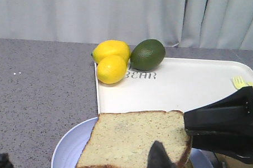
What's the camera depth reading for the green fruit at (147, 53)? Roughly is fine. Spell it out. Sixty centimetres
the green fruit at (147, 53) how wide
Roughly is fine. Spell it out. Eight centimetres
